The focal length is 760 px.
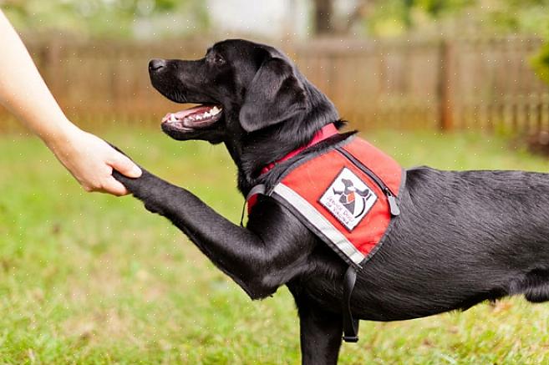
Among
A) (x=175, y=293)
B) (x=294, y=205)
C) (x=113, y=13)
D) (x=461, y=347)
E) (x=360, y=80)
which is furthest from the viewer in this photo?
(x=113, y=13)

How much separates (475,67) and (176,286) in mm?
9576

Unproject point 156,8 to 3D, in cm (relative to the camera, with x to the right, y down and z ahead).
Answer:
(-484, -714, 3125)

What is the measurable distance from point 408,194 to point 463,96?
11.3 m

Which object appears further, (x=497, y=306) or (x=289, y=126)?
(x=497, y=306)

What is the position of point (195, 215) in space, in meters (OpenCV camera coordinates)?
(-0.30, 0.13, 2.94)

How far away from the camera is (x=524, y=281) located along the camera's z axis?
3057 millimetres

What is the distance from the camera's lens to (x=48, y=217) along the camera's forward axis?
746cm

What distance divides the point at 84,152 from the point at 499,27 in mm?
14092

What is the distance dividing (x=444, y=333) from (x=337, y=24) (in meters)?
19.7

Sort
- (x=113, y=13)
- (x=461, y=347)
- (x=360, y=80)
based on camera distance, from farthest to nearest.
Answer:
(x=113, y=13), (x=360, y=80), (x=461, y=347)

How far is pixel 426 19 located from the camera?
75.9 feet

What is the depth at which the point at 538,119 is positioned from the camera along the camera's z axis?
12.8 meters

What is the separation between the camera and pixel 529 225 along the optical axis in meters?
3.01

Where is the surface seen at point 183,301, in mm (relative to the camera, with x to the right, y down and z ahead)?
(-623, 817, 5199)

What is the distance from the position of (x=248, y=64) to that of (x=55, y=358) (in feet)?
5.70

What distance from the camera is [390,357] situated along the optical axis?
3.98 meters

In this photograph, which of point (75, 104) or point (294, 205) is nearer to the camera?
point (294, 205)

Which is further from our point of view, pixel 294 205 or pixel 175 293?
pixel 175 293

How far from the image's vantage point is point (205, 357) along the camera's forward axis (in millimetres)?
4008

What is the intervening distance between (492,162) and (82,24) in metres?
21.2

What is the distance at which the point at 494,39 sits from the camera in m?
13.5

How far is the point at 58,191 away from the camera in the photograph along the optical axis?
890 cm
